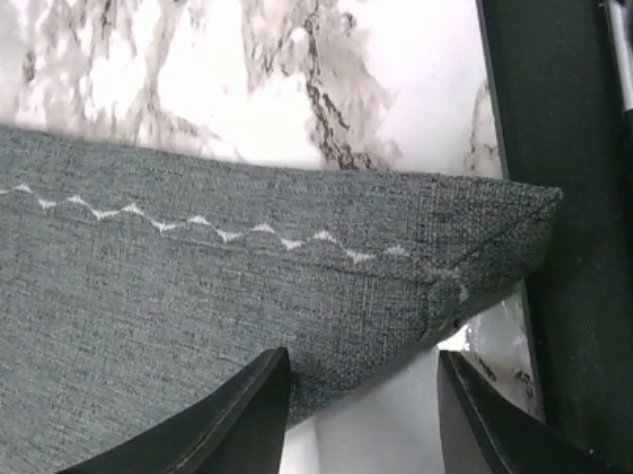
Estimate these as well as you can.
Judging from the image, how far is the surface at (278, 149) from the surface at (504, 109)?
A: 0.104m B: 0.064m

B

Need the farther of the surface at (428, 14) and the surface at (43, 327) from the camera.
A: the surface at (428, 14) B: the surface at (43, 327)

B

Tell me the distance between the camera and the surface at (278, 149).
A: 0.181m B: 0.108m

A

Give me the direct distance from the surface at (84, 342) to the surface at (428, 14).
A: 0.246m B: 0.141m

B

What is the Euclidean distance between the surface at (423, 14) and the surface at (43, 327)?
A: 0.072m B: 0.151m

B

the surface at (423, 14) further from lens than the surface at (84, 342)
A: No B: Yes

A

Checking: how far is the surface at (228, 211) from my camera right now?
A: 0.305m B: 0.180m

B

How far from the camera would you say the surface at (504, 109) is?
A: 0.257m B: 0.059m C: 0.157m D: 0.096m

C

